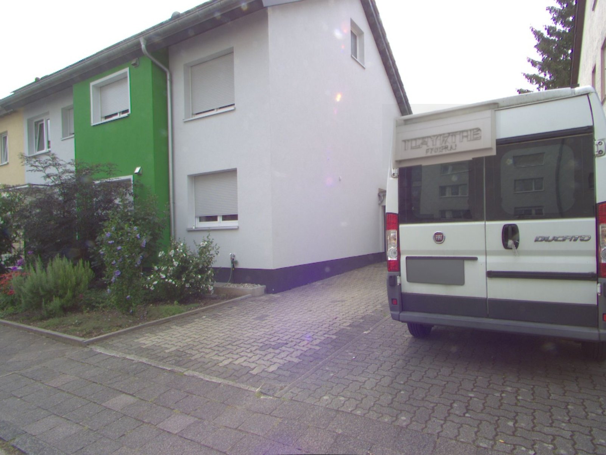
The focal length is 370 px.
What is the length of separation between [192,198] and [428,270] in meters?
7.22

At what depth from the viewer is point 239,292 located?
792 cm

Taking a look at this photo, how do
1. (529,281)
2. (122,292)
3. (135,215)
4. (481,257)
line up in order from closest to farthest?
(529,281) → (481,257) → (122,292) → (135,215)

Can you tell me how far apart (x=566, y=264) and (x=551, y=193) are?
0.61 m

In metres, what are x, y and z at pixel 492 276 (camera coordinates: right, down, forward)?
(1.76, 0.44, 3.39)

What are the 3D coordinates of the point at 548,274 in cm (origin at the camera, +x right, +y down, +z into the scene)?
(215, 39, 318)

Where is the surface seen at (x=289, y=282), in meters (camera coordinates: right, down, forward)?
(-0.31, 1.22, 8.55)

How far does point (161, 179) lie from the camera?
946cm

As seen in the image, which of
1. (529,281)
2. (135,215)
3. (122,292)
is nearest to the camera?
(529,281)

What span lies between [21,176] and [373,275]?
533 inches

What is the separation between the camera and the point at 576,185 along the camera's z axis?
3.05m

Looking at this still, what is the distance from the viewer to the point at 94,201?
9098 mm

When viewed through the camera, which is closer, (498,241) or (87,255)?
(498,241)

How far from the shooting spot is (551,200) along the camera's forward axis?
10.3ft

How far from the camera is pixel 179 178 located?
964 centimetres

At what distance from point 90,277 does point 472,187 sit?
690 cm

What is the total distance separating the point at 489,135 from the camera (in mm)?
3464

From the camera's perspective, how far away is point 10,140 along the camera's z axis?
1511 centimetres

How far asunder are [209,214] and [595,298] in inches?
315

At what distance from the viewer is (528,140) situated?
10.7 feet

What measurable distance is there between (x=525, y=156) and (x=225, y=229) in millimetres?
6771

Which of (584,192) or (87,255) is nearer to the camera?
(584,192)

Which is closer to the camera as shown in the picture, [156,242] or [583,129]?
[583,129]
